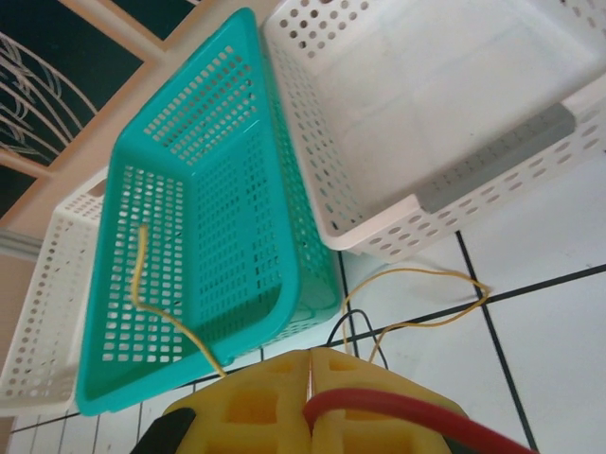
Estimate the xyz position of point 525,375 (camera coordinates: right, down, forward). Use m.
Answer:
(0.130, 0.084, 0.216)

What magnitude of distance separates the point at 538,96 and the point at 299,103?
189 millimetres

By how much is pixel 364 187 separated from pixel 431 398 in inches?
11.02

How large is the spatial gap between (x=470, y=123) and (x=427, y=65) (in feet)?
0.27

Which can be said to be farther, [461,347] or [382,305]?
[382,305]

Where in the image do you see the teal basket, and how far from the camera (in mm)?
(219, 189), 484 mm

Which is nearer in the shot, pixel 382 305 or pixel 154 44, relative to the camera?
pixel 382 305

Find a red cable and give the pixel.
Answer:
(398, 408)

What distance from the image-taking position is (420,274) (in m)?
0.28

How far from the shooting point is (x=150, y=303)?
0.41m

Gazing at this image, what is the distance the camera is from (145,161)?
0.50 meters

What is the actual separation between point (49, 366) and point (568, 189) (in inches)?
27.63

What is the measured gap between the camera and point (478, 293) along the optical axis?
0.25 meters

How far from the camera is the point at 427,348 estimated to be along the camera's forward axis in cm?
25.6

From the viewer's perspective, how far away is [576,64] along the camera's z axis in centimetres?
25.4

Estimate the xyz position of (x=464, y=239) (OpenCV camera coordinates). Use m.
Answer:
(0.115, 0.006, 0.266)

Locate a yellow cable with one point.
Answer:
(138, 271)

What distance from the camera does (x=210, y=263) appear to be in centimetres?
44.3

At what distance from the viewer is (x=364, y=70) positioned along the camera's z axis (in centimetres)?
38.5

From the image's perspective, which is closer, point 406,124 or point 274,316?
point 274,316
